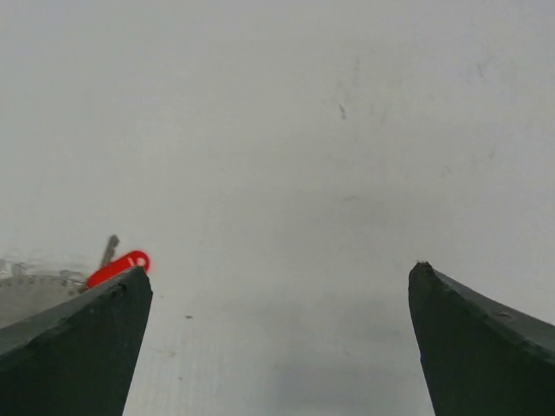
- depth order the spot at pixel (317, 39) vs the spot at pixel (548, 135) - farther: spot at pixel (317, 39)
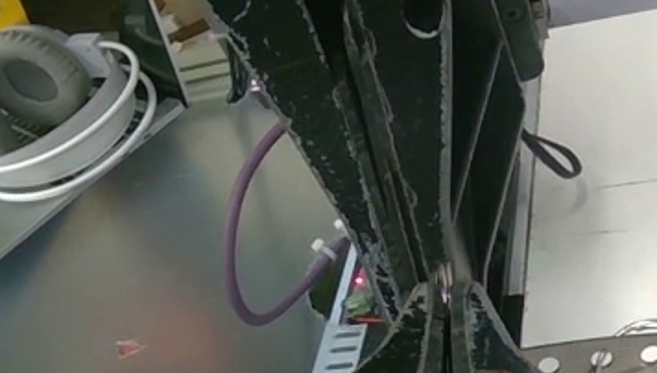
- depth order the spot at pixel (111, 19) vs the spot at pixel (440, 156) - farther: spot at pixel (111, 19)
